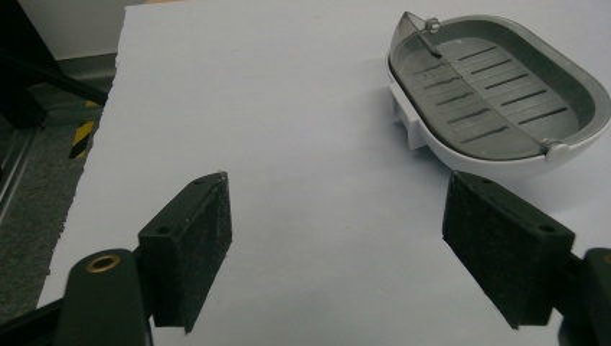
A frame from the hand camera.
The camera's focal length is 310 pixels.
- sensor-to-soap dish seen at [497, 101] distance (centimetres): 18.0
